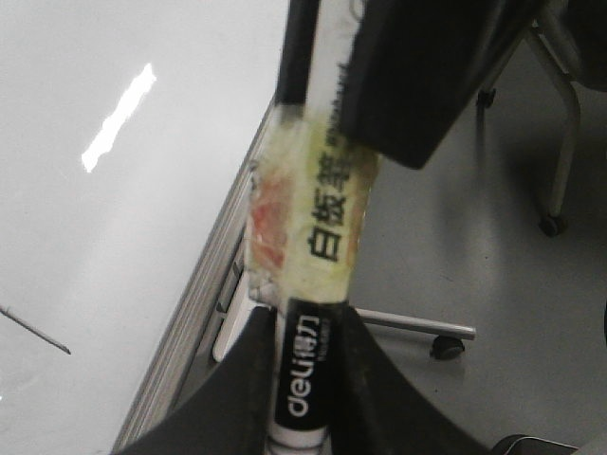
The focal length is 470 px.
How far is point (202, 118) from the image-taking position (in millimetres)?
283

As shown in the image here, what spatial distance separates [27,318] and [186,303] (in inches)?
2.91

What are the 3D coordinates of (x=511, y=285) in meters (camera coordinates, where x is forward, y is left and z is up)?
(1.222, -0.538, -0.200)

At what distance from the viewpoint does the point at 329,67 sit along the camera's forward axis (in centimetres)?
8.9

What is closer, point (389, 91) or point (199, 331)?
point (389, 91)

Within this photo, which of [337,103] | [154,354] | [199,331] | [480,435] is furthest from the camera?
[480,435]

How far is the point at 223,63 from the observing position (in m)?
0.305

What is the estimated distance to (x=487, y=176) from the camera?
1.455 metres

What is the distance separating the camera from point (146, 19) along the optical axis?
0.895ft

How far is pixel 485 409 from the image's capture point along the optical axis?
103.6 cm

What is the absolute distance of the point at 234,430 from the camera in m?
0.065

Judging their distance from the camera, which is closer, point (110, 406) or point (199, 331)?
point (110, 406)

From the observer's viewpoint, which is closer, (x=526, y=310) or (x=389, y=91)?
(x=389, y=91)

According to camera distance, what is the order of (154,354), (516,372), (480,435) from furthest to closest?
(516,372) → (480,435) → (154,354)

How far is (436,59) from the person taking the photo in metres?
0.092

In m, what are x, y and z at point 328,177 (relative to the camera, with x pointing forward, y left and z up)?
(0.091, -0.005, 0.006)

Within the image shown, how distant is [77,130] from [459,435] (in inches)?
8.78

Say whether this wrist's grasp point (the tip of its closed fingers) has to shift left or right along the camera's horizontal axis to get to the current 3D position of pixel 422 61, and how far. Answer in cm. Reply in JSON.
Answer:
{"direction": "right", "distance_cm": 2.4}

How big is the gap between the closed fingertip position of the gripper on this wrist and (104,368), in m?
0.138

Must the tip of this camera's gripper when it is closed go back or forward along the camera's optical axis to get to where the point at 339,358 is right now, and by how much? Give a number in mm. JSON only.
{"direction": "back", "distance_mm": 24}

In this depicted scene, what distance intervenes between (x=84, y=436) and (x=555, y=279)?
126.7cm

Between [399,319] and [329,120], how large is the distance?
1138 millimetres

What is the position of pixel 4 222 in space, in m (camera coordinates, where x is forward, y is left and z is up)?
(0.201, 0.127, -0.006)

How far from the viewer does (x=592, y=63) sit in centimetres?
102.9

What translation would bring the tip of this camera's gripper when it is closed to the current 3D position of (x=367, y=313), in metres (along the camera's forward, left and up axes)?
(1.069, -0.161, -0.232)

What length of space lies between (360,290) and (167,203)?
3.432ft

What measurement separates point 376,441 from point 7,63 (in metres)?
0.233
